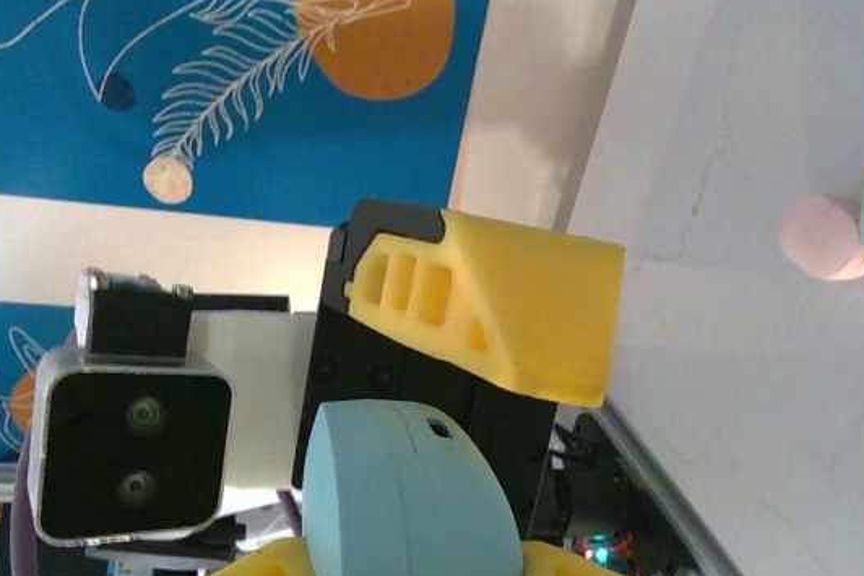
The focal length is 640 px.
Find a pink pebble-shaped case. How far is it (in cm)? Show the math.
Position in the image: (820, 242)
Edge pixels: (805, 196), (844, 280)
Size in the image = sqrt((844 - 805)^2 + (280 - 196)^2) = 93 px
True size ≈ 5.5 cm
Depth = focal length * true size / size in the image = 640 * 5.5 / 93 = 37.8 cm
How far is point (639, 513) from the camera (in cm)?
54.7
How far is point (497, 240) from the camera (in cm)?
10.4
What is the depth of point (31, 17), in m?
0.577
